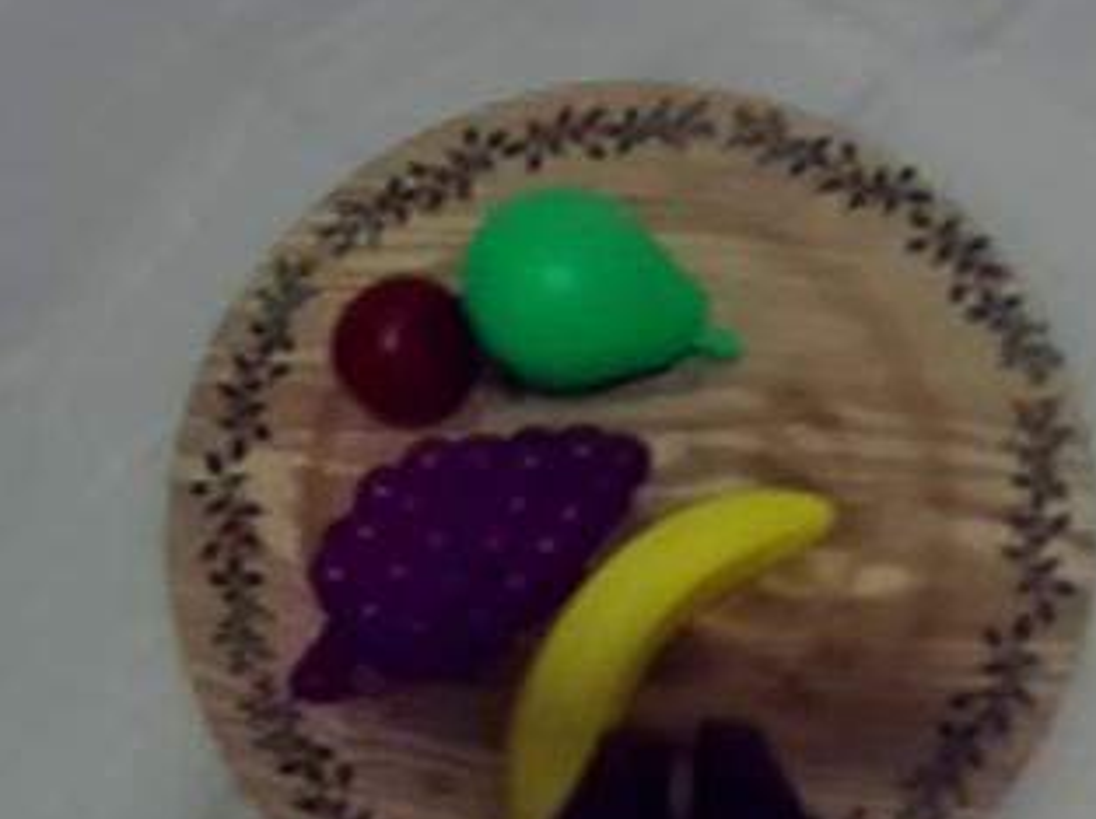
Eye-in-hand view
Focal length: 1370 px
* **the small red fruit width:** 0.048 metres
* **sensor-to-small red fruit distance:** 0.421 metres
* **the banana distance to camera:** 0.411 metres
